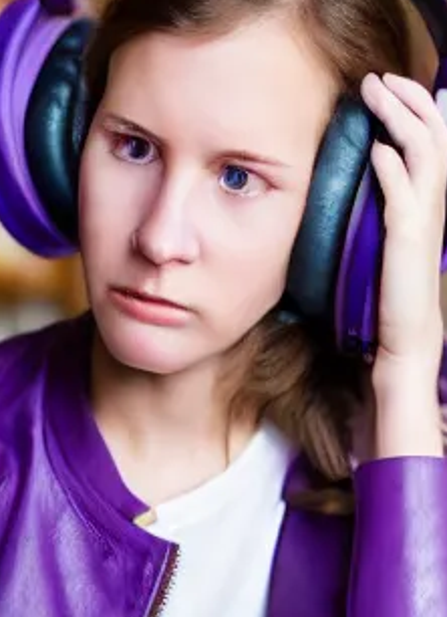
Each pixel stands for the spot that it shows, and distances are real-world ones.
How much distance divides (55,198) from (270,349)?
0.56ft

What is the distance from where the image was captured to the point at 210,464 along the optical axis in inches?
48.1

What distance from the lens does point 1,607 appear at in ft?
3.71

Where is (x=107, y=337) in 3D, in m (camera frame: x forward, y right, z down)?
(1.13, -0.07, 0.02)

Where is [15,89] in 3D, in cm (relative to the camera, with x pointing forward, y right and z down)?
(122, -14, -14)

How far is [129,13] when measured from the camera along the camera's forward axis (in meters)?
1.15

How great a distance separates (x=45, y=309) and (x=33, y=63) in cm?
573

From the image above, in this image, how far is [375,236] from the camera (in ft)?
3.74

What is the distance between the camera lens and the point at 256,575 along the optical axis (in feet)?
3.90

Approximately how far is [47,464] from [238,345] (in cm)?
14

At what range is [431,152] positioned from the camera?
3.73 ft

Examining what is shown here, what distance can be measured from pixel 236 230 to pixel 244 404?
0.49 feet

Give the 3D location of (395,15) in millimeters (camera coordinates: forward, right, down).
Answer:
(1199, 110, -187)

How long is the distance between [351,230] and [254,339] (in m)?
0.12

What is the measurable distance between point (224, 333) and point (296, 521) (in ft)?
0.46

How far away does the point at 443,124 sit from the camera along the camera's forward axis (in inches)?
45.4

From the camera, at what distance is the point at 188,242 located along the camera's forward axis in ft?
3.62

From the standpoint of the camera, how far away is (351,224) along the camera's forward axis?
1.14m
